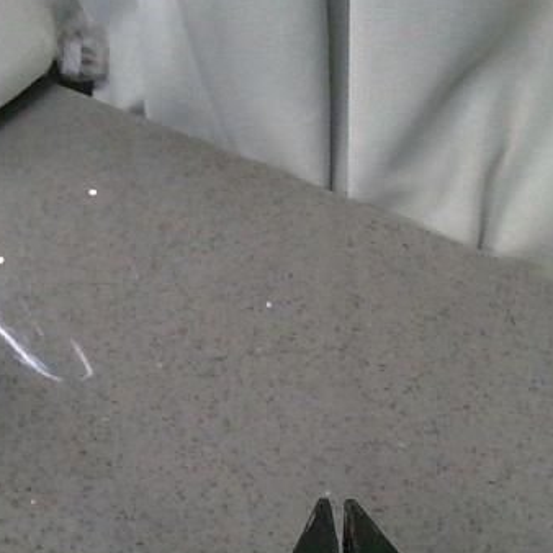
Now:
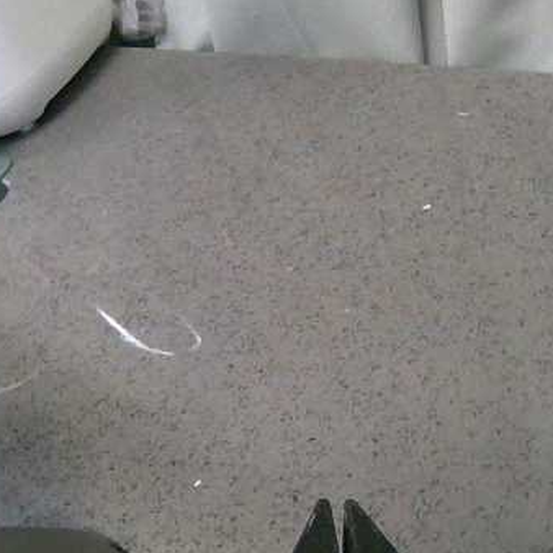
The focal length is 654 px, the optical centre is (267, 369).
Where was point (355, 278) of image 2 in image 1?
[216, 390]
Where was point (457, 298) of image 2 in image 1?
[299, 432]
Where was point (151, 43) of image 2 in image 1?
[89, 88]
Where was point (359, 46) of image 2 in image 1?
[274, 156]
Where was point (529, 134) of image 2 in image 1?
[398, 286]
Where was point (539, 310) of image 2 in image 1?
[364, 460]
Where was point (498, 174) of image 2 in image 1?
[363, 318]
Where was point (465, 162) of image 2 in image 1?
[338, 298]
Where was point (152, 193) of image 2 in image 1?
[51, 251]
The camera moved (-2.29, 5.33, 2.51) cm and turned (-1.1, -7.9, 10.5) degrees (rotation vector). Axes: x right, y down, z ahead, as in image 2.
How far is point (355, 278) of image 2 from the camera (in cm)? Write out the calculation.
Same point in image 1: (216, 390)
Lens distortion: small
With the camera's turn undone = (216, 390) rotated by (1.1, 7.9, -10.5) degrees = (309, 378)
Disparity in y = 378 - 278 = 100 px
Pixels from centre = 378 - 369 = 9 px
Depth = (focal length * move down - pixels from centre * move ahead) / disparity = (654 * 5.33 - 9 * 2.51) / 100 = (3485.82 - 22.59) / 100 = 3463.23 / 100 = 34.6 cm
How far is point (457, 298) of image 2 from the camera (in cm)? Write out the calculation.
Same point in image 1: (299, 432)
Lens distortion: small
With the camera's turn undone = (299, 432) rotated by (1.1, 7.9, -10.5) degrees = (400, 405)
Disparity in y = 405 - 298 = 107 px
Pixels from centre = 405 - 369 = 36 px
Depth = (focal length * move down - pixels from centre * move ahead) / disparity = (654 * 5.33 - 36 * 2.51) / 107 = (3485.82 - 90.36) / 107 = 3395.46 / 107 = 31.7 cm
